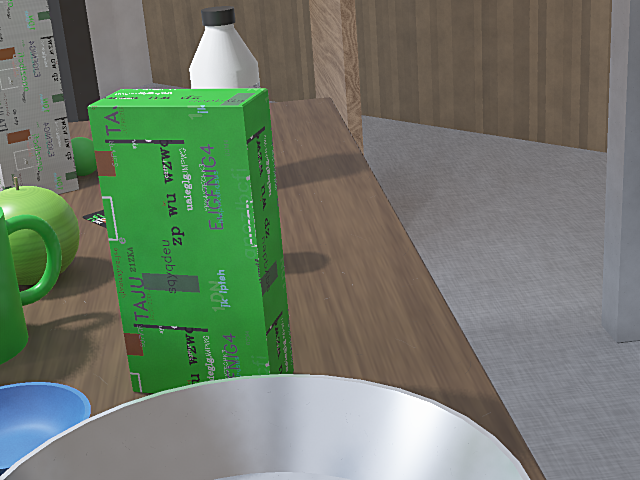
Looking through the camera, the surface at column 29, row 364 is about sixty-four centimetres away.
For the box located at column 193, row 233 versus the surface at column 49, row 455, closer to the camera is the surface at column 49, row 455.
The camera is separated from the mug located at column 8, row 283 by sixty-five centimetres.
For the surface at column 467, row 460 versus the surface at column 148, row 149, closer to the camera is the surface at column 467, row 460.
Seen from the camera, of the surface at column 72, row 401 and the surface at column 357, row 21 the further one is the surface at column 357, row 21.
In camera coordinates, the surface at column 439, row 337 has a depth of sixty-four centimetres.
